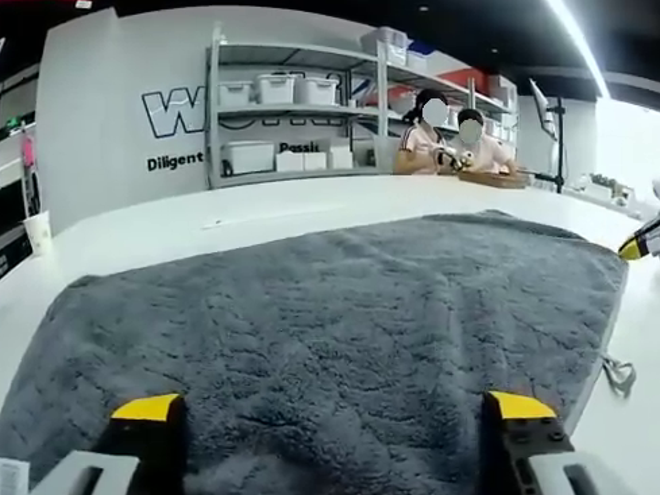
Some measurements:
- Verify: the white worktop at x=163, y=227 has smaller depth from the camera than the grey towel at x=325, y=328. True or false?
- False
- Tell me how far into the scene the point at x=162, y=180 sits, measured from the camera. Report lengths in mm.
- 2241 mm or so.
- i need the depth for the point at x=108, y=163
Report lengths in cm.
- I'd say 190.4 cm.
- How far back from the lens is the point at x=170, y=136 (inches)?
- About 85.6 in from the camera.
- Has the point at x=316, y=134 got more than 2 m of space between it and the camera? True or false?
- True
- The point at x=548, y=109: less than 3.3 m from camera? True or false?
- True
